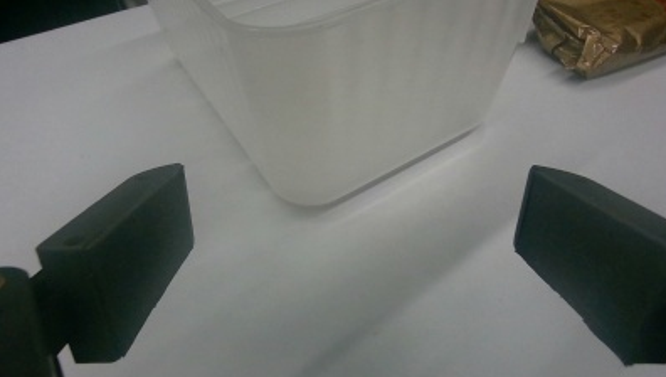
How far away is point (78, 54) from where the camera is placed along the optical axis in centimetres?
30.2

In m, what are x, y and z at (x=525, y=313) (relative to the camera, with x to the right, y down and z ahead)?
(0.071, 0.047, 0.136)

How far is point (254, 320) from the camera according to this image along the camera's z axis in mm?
137

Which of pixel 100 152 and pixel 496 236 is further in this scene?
pixel 100 152

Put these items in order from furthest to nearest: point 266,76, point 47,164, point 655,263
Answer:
point 47,164
point 266,76
point 655,263

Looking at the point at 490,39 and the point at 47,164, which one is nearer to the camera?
the point at 490,39

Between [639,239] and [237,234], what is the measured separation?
14.1 cm

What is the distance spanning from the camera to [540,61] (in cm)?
26.6

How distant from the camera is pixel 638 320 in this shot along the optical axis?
0.063 m

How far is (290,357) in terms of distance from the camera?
12.7 cm

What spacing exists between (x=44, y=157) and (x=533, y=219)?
0.248 meters

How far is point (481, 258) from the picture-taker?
6.00 inches

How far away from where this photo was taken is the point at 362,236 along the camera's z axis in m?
0.162

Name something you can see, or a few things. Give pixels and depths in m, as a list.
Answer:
- packet (611,26): 0.232 m
- tub (342,79): 0.121 m

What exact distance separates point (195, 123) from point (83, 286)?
0.178 metres

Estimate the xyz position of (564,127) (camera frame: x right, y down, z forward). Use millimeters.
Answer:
(134, -36, 212)

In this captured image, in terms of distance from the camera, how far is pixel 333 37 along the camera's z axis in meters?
0.108

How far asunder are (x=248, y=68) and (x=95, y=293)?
7.7 cm
